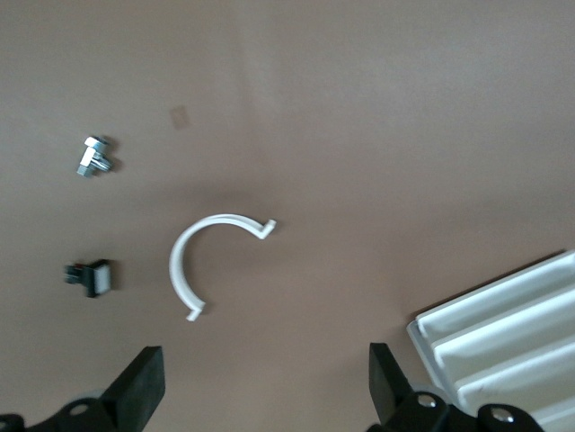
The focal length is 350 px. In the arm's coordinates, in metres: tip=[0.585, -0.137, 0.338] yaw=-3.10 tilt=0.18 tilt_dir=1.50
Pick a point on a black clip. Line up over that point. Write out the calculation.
Black clip: pixel (93, 274)
Spot straight below the gripper: (287, 198)
Offset right in the image ≈ -0.283 m
Offset up in the image ≈ -0.102 m
Image right, in the arm's axes = (cos(yaw), sin(yaw)) = (cos(-3.10), sin(-3.10)) = (-0.999, -0.042)
Image up, in the arm's axes = (-sin(yaw), cos(yaw)) = (0.042, -0.999)
Move = offset right * image right + offset up * image up = -0.283 * (-0.999, -0.042) + (-0.102) * (0.042, -0.999) = (0.278, 0.114) m
Target = tip + move = (0.585, -0.137) + (0.278, 0.114) = (0.863, -0.023) m
Distance to move = sqrt(0.278^2 + 0.114^2) = 0.300 m
Lined up already (within 0.02 m)? 0.300 >= 0.02, so no
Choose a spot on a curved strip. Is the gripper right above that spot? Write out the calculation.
Curved strip: pixel (179, 260)
Spot straight below the gripper: (287, 198)
Offset right in the image ≈ -0.163 m
Offset up in the image ≈ -0.089 m
Image right, in the arm's axes = (cos(yaw), sin(yaw)) = (cos(-3.10), sin(-3.10)) = (-0.999, -0.042)
Image up, in the arm's axes = (-sin(yaw), cos(yaw)) = (0.042, -0.999)
Move = offset right * image right + offset up * image up = -0.163 * (-0.999, -0.042) + (-0.089) * (0.042, -0.999) = (0.159, 0.096) m
Target = tip + move = (0.585, -0.137) + (0.159, 0.096) = (0.744, -0.041) m
Distance to move = sqrt(0.159^2 + 0.096^2) = 0.186 m
Lined up (within 0.02 m)? 0.186 >= 0.02, so no
